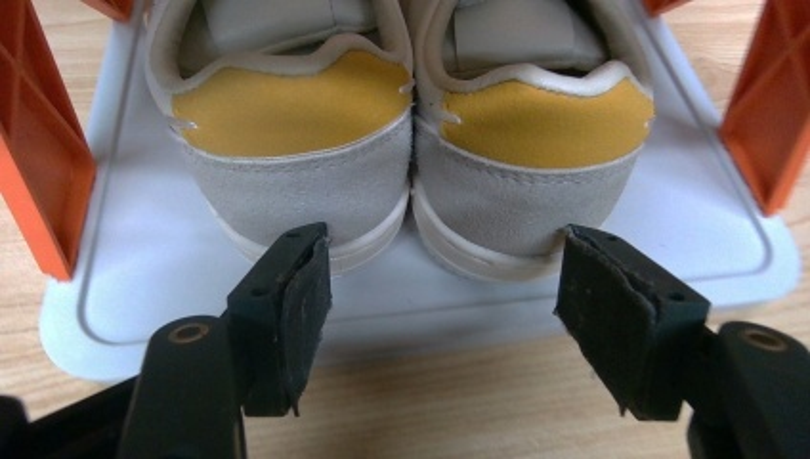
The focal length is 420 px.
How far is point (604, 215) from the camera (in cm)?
9.3
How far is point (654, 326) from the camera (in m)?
0.066
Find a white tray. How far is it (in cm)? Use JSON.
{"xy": [161, 266], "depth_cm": 12.7}
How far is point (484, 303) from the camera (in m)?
0.130
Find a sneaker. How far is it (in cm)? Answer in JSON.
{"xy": [279, 79], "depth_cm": 7.8}
